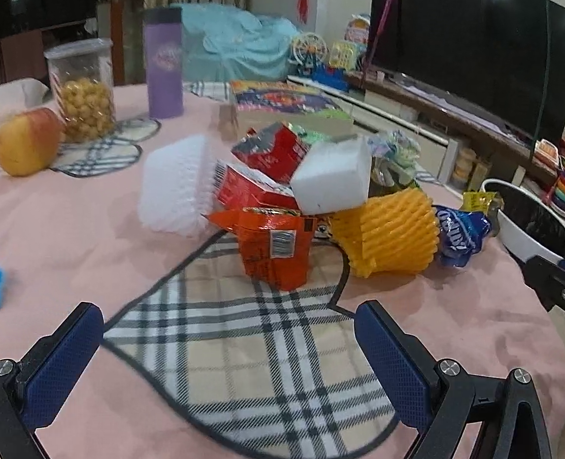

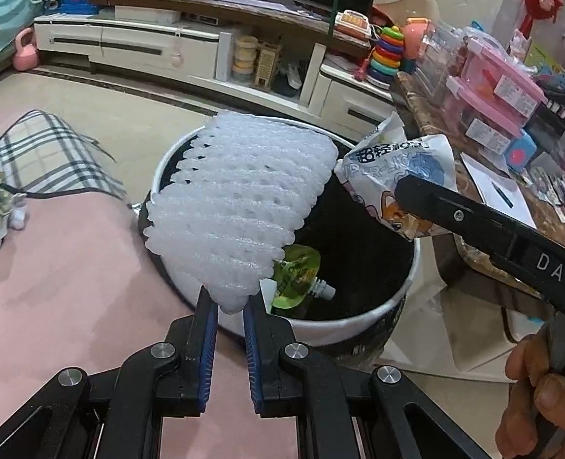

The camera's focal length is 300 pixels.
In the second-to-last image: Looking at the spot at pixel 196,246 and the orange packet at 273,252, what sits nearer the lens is the orange packet at 273,252.
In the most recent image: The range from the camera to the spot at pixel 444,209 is 13.3 centimeters.
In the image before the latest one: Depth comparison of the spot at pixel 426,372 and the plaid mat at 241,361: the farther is the plaid mat at 241,361.
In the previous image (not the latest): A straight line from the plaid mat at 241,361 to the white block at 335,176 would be 12.8 centimeters long.
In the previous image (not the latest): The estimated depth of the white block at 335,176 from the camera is 19.6 centimeters.
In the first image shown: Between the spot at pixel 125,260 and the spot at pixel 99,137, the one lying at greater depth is the spot at pixel 99,137.
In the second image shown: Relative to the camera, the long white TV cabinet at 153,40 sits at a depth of 101.3 centimeters.
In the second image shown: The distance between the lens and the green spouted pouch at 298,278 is 31.5 centimeters.
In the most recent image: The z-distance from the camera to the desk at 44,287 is 14.3 centimeters.
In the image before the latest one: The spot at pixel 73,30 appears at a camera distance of 234.0 centimeters.
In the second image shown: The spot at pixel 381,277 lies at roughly 24.3 centimeters from the camera.
